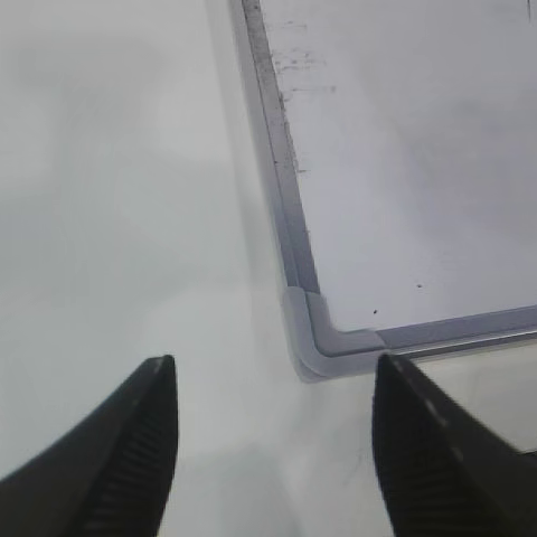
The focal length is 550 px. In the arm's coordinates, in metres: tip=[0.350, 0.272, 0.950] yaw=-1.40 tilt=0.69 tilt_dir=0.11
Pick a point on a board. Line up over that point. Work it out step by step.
Board: pixel (294, 67)
Spot straight below the gripper: (254, 423)
Gap right in the picture ≈ 0.019 m
Gap up in the picture ≈ 0.200 m
Picture right, in the arm's axes = (cos(yaw), sin(yaw)) = (cos(-1.40), sin(-1.40)) = (0.170, -0.985)
Picture up, in the arm's axes = (-sin(yaw), cos(yaw)) = (0.985, 0.170)
Move = gap right × picture right + gap up × picture up = 0.019 × (0.170, -0.985) + 0.200 × (0.985, 0.170) = (0.200, 0.015) m
Target = tip + move = (0.350, 0.272) + (0.200, 0.015) = (0.550, 0.287) m
Distance to move = √(0.200² + 0.015²) = 0.201 m
Lined up to begin with (within 0.02 m)? 0.201 ≥ 0.02, so no
